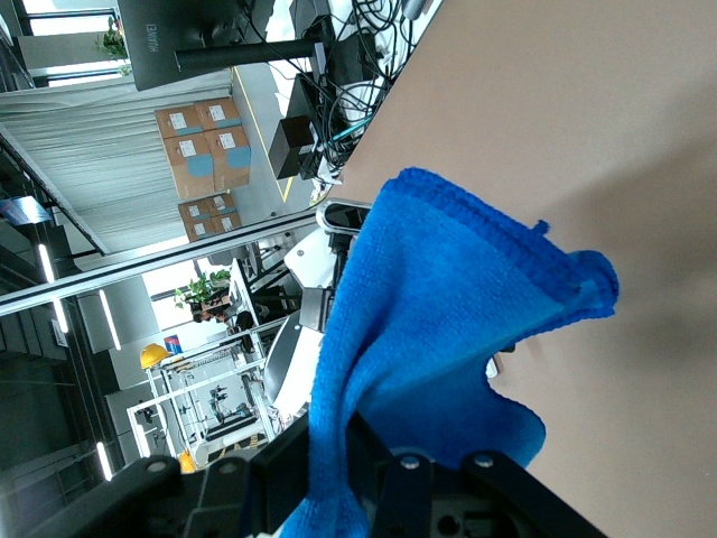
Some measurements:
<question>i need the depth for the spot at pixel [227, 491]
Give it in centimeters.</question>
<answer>10.2</answer>
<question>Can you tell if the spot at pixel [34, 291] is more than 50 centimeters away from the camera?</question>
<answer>Yes</answer>
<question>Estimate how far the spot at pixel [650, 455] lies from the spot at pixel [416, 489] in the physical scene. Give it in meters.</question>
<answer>0.562</answer>
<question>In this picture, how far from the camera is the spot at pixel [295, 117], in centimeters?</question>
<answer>109.8</answer>
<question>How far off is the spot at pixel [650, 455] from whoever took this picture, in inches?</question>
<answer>20.4</answer>
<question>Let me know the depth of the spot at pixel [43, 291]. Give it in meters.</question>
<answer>1.165</answer>
